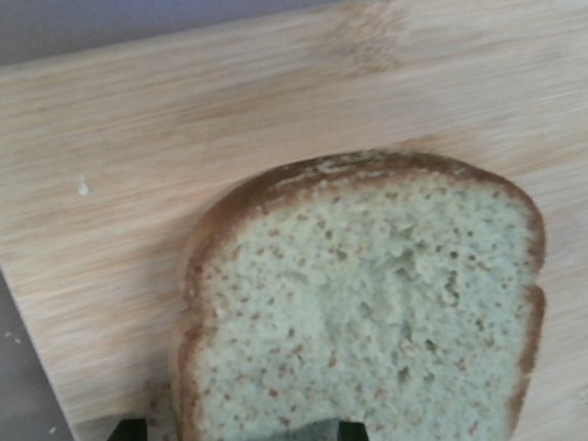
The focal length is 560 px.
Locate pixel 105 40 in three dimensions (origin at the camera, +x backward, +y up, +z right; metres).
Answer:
(-0.133, 0.043, -0.045)

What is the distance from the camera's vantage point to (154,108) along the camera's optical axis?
0.129 meters

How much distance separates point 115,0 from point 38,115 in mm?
33

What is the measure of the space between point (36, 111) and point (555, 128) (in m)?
0.140

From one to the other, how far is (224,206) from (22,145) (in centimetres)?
4.8

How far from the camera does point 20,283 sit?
0.133m

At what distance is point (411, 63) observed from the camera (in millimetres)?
145

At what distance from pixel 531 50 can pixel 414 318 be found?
0.260ft

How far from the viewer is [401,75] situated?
14.5cm

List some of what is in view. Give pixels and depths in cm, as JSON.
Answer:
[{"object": "wooden cutting board", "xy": [252, 102], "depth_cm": 13.6}]

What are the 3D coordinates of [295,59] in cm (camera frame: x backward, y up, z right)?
(-13.5, 3.8, 0.0)

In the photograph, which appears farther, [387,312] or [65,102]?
[387,312]

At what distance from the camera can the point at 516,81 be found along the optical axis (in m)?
0.156

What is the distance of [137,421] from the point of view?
15.1 cm

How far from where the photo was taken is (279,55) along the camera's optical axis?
134 millimetres

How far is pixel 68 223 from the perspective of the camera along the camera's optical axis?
13.2 cm

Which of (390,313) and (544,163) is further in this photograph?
(544,163)
